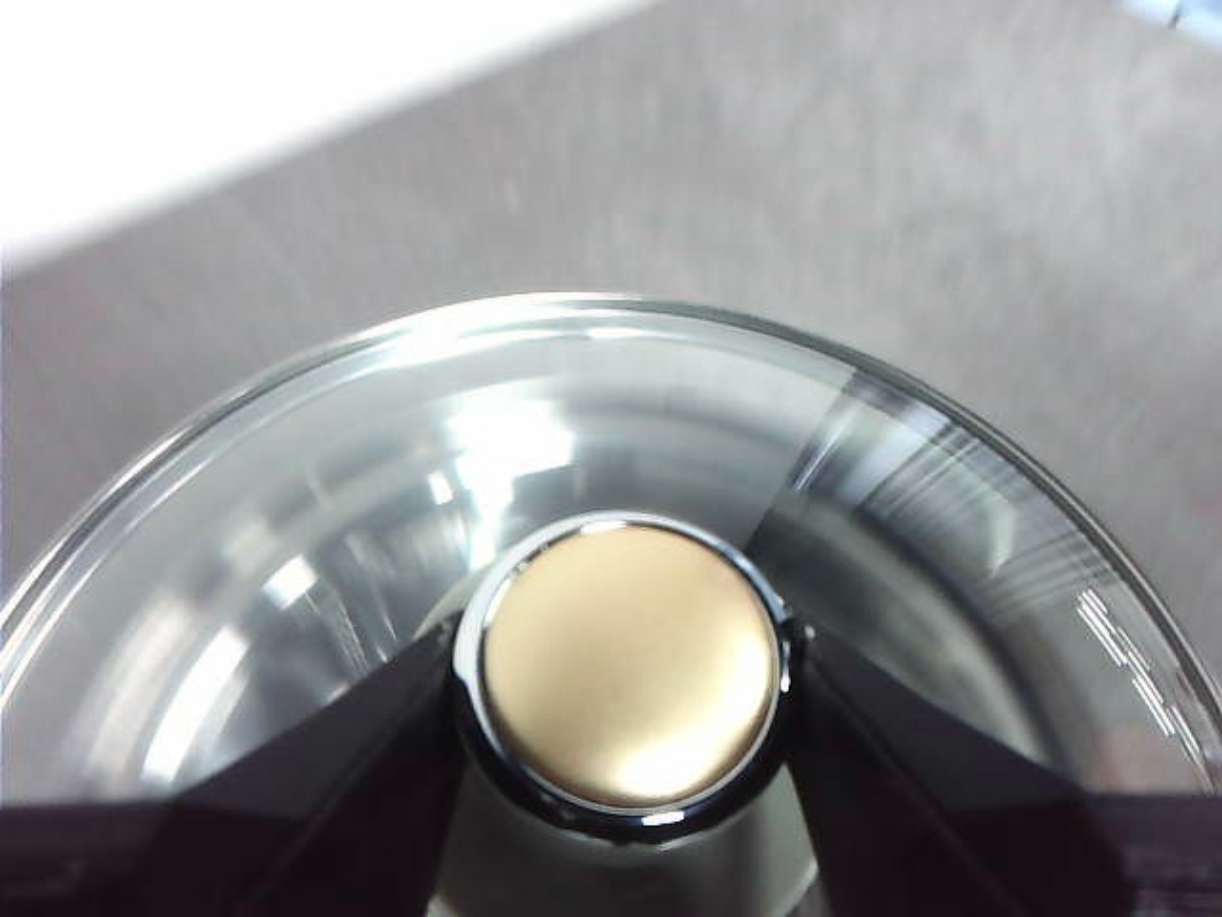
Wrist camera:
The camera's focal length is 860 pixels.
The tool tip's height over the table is 0.23 m.
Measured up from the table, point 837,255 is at 0.00 m.
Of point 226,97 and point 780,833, point 226,97 is lower.
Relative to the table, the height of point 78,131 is 0.05 m.
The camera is 0.35 m above the table.
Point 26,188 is 0.03 m above the table.
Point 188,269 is 0.00 m above the table.
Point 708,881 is 0.22 m above the table.
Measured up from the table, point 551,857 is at 0.23 m.
